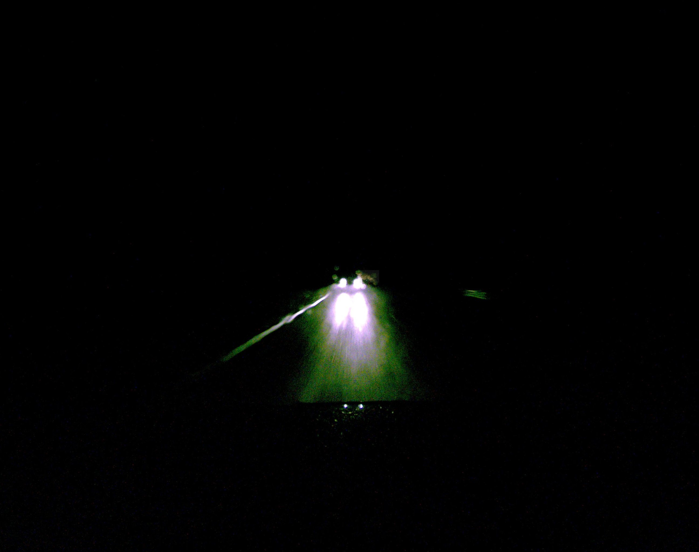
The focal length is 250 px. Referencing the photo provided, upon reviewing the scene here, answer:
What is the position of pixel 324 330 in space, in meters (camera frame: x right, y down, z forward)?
(-0.82, 1.62, 7.62)

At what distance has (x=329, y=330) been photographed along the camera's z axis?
7614mm

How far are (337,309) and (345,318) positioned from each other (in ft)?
9.03

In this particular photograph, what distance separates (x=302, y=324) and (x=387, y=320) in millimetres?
3134

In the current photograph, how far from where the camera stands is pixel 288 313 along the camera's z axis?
401 inches

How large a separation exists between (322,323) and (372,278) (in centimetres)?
5660

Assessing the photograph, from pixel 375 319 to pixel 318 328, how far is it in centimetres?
263

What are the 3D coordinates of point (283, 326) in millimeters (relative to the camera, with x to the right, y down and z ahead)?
(-2279, 1610, 8277)

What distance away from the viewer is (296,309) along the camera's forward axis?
454 inches

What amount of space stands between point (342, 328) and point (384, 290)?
17.9 m

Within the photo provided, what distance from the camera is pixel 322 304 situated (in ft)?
48.4

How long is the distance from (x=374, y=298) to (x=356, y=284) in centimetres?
879

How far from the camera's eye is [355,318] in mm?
9757

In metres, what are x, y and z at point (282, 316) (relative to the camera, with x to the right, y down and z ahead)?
(-2.63, 1.47, 9.48)

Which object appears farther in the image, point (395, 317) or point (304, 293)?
point (304, 293)

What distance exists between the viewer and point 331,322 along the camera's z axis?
353 inches

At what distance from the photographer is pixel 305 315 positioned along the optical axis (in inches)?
425

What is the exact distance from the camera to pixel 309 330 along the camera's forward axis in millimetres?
7709

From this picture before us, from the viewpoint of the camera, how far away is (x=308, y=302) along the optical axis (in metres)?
14.6
